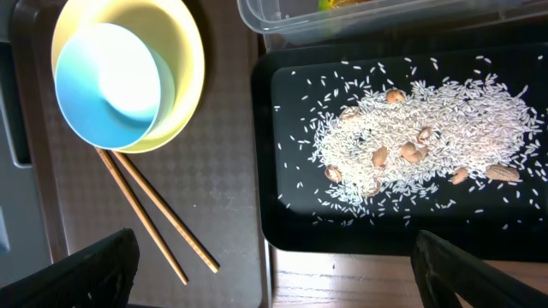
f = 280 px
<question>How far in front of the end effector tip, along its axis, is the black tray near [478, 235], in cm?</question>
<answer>Roughly 13.7 cm ahead of the tips.</answer>
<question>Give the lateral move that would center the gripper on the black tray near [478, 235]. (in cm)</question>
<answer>My estimate is 19.7 cm to the right.</answer>
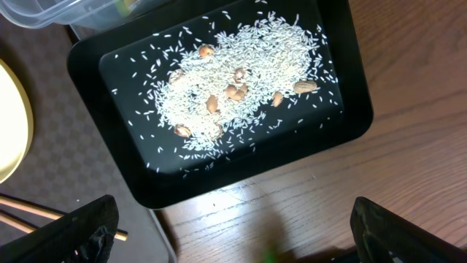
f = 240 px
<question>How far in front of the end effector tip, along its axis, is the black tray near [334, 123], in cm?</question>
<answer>Roughly 19.4 cm ahead of the tips.</answer>
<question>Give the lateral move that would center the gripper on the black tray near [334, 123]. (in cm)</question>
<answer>My estimate is 12.4 cm to the right.</answer>
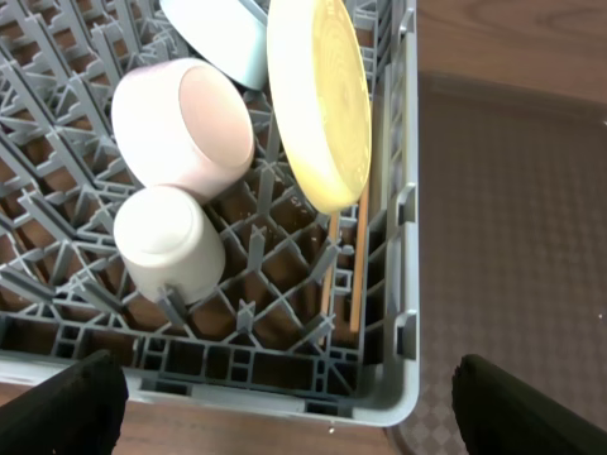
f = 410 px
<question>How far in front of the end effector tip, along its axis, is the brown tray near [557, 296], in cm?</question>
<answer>Roughly 25.2 cm ahead of the tips.</answer>
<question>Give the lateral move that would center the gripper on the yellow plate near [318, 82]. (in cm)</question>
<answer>My estimate is 1.9 cm to the right.</answer>
